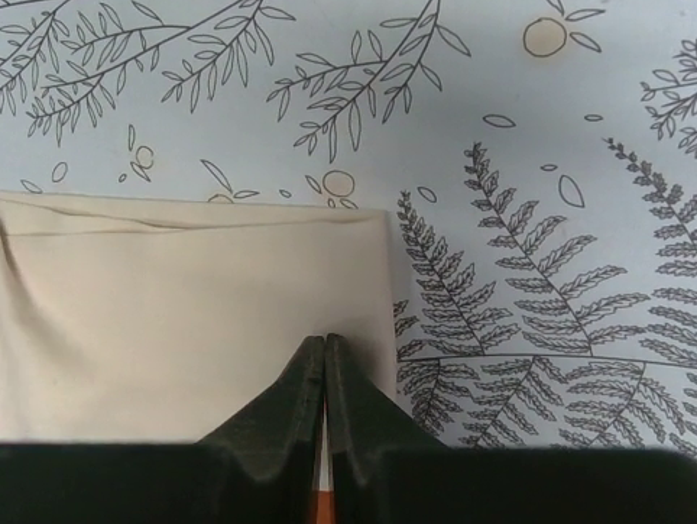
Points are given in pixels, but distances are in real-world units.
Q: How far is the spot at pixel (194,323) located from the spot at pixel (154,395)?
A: ~2.9 centimetres
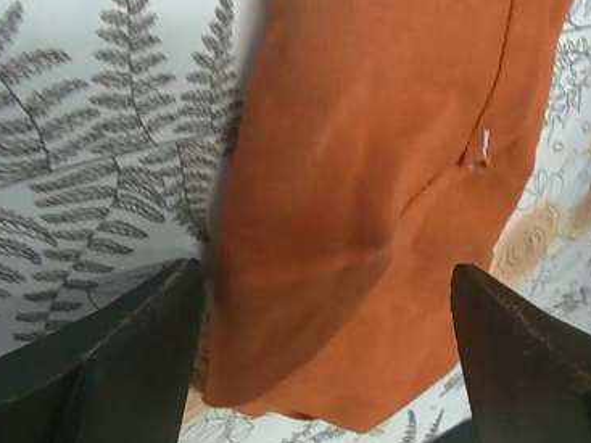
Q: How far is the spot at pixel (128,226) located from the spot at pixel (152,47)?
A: ~3.9 centimetres
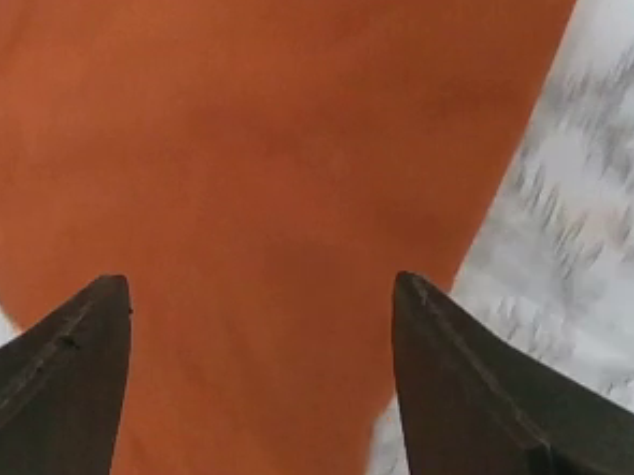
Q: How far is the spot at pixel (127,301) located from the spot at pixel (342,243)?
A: ~9.8 centimetres
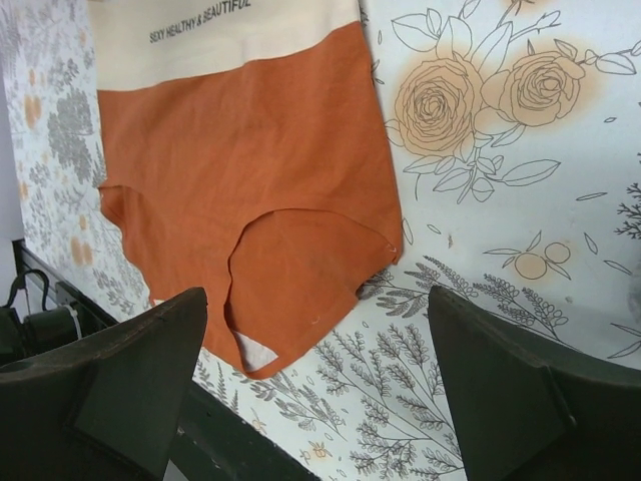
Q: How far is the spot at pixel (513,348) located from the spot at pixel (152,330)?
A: ~8.7 centimetres
